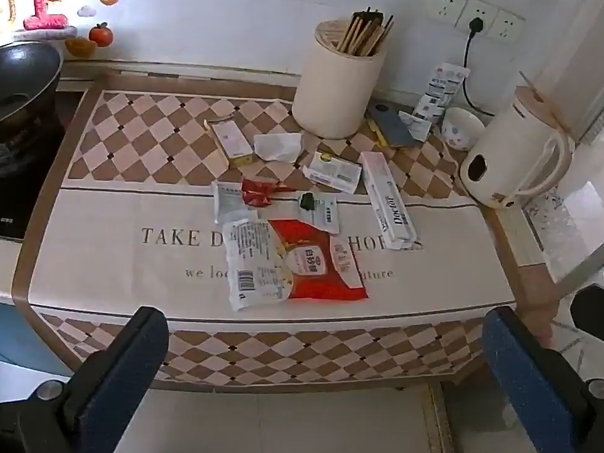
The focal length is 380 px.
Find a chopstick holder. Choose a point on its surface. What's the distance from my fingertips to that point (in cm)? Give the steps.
Where the fingertips would meet: at (319, 296), depth: about 13.1 cm
Chopstick holder: at (336, 89), depth: about 71.7 cm
Forward = object depth - fingertip depth = 71.7 - 13.1 = 58.6 cm
Right of the fingertips: about 3.3 cm
Down from the fingertips: about -24.6 cm
Distance = sqrt(forward^2 + right^2 + down^2) = sqrt(58.6^2 + 3.3^2 + (-24.6)^2) = 63.6 cm
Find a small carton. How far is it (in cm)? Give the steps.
Pixel: (333, 171)
Edge pixels: (309, 164), (359, 181)
Span in pixels = sqrt((359 - 309)^2 + (181 - 164)^2) = 53 px
Real span: about 10.4 cm
Depth = focal length * real span / span in pixels = 380 * 10.4 / 53 = 74.6 cm
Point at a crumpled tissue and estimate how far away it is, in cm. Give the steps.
Pixel: (279, 144)
Edge pixels: (253, 148), (302, 148)
Span in pixels = 302 - 253 = 49 px
Real span: about 9.9 cm
Depth = focal length * real span / span in pixels = 380 * 9.9 / 49 = 76.8 cm
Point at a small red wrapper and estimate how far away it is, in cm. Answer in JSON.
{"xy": [260, 190], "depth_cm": 66.0}
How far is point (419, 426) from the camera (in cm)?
115.6
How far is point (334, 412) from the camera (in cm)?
113.4
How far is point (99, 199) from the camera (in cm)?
56.3
